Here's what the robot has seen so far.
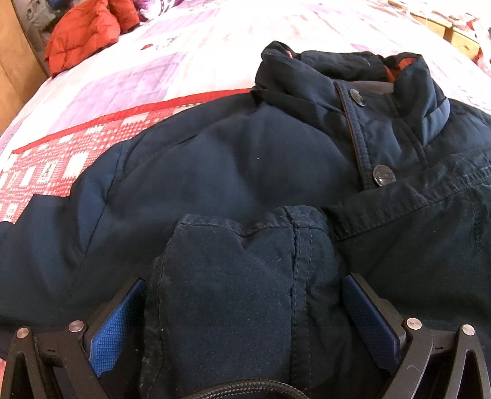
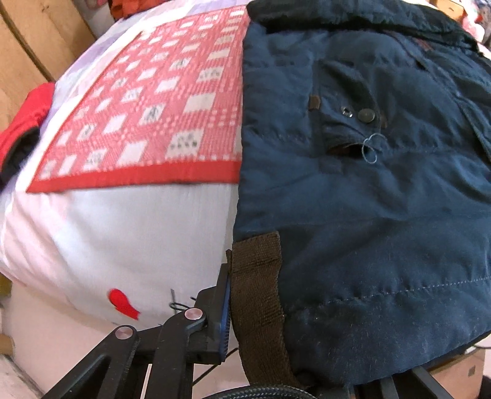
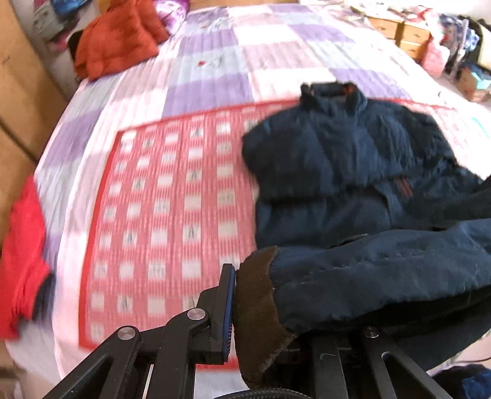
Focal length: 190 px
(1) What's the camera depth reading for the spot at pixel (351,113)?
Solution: 38.3 cm.
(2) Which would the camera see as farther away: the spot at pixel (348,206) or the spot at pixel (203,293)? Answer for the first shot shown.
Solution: The spot at pixel (348,206).
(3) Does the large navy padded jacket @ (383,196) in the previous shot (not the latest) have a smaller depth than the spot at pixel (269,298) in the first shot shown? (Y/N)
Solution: N.
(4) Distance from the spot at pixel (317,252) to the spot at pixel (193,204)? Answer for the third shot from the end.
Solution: 7.6 cm.
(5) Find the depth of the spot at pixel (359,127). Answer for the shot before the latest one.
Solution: 14.1 cm.
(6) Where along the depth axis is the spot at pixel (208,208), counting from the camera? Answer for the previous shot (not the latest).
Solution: 16.0 cm.
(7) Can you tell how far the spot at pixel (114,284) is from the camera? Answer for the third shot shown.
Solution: 31.2 cm.
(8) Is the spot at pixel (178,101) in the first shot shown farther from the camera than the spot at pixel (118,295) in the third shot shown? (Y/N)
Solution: N.
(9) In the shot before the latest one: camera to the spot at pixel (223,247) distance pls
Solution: 14.8 cm.
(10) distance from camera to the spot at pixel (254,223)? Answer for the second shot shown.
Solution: 12.8 cm.
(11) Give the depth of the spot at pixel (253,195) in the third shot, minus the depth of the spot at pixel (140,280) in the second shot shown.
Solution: 22.5 cm.
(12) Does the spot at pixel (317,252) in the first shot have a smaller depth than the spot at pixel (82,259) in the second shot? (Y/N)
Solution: Y.
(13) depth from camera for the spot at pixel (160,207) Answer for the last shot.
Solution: 37.5 cm.
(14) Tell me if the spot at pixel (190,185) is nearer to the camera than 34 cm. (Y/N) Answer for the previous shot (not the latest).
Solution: Y.
